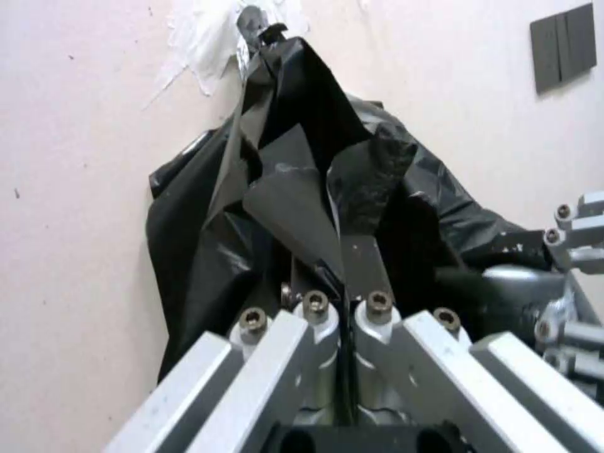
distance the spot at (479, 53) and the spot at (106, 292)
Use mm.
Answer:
513 mm
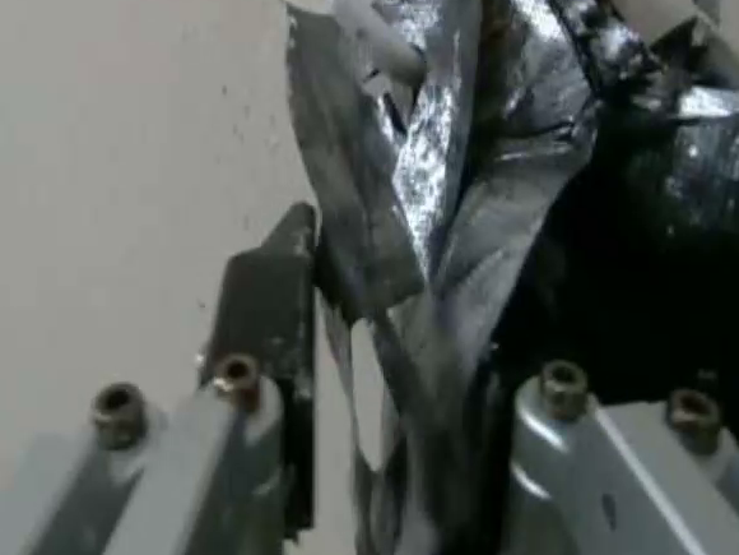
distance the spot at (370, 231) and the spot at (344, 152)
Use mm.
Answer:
13 mm
